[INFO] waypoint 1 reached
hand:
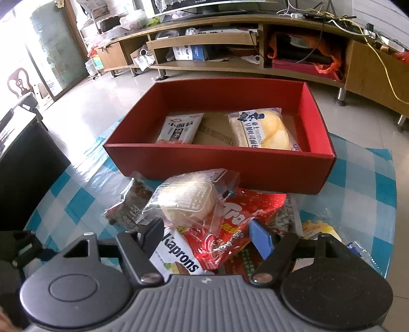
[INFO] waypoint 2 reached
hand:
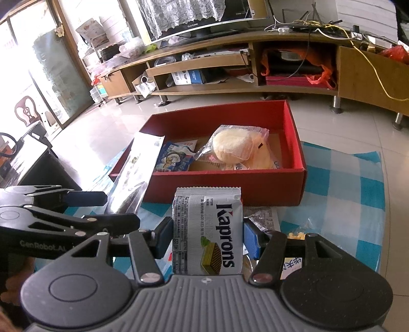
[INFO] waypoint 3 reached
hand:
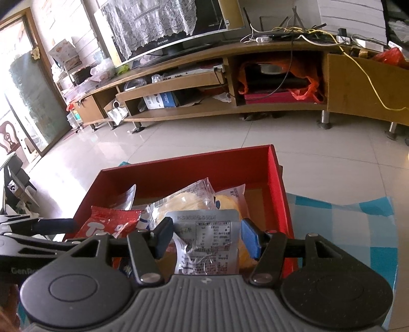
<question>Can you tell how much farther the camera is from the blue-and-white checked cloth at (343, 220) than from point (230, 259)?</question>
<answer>around 4.7 cm</answer>
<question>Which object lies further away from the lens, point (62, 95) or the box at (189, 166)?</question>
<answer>point (62, 95)</answer>
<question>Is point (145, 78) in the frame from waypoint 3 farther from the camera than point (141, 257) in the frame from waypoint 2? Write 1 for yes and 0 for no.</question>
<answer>1</answer>
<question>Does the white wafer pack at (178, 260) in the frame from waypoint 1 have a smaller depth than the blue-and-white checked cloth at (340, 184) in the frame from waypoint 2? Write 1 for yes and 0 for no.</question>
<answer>1</answer>
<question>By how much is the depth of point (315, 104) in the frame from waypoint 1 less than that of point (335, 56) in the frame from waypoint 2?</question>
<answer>39.3 cm</answer>
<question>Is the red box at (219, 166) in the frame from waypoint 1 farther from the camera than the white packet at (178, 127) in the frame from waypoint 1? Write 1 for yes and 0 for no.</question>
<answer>0</answer>
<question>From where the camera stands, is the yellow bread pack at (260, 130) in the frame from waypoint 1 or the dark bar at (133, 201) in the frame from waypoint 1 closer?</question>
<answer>the dark bar</answer>
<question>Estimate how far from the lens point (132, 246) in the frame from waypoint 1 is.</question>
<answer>around 7.7 cm</answer>
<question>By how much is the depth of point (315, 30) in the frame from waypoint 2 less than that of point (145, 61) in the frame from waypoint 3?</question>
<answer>60.0 cm</answer>
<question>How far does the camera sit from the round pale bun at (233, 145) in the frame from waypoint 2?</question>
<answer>around 26.6 cm</answer>
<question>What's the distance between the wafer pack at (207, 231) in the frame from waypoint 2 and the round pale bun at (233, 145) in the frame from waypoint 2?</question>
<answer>around 16.1 cm</answer>
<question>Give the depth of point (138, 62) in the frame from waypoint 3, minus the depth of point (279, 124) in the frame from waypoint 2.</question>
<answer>84.6 cm</answer>
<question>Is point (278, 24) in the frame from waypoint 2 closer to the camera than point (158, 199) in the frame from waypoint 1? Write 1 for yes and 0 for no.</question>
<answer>0</answer>
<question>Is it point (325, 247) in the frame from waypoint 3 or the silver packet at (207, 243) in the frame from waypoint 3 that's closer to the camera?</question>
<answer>point (325, 247) in the frame from waypoint 3</answer>
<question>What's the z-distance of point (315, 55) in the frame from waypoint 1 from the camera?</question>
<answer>around 61.3 cm</answer>
